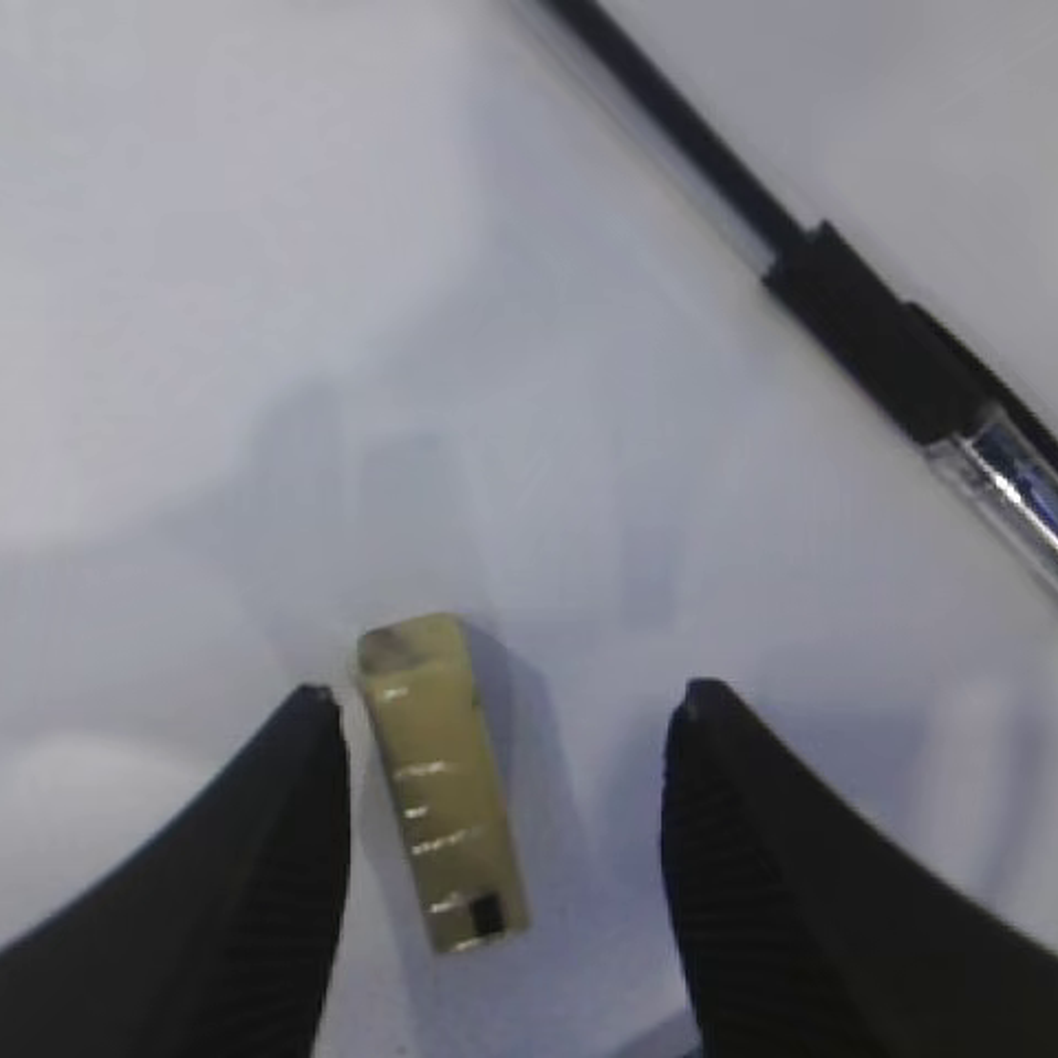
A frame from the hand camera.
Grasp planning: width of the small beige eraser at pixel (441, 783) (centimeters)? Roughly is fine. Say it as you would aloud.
One centimetre
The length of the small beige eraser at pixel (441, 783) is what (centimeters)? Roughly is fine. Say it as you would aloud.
Four centimetres
